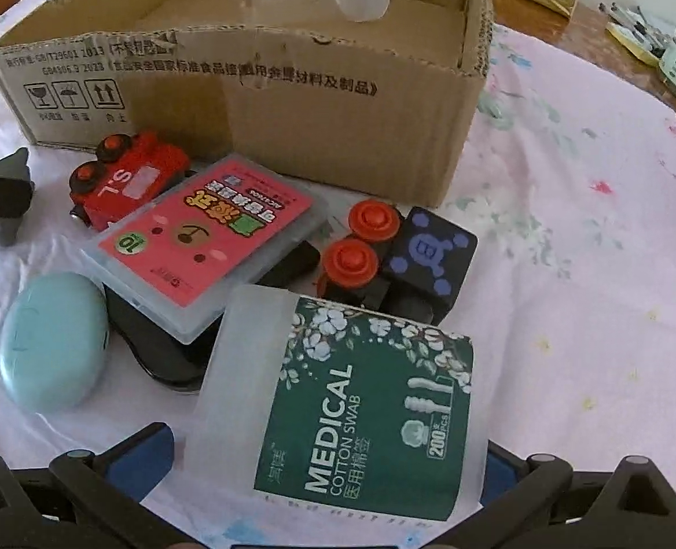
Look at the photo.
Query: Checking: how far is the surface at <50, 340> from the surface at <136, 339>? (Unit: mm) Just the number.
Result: 35
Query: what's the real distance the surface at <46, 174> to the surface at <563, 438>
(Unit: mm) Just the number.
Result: 291
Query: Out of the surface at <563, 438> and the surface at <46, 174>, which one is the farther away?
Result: surface at <46, 174>
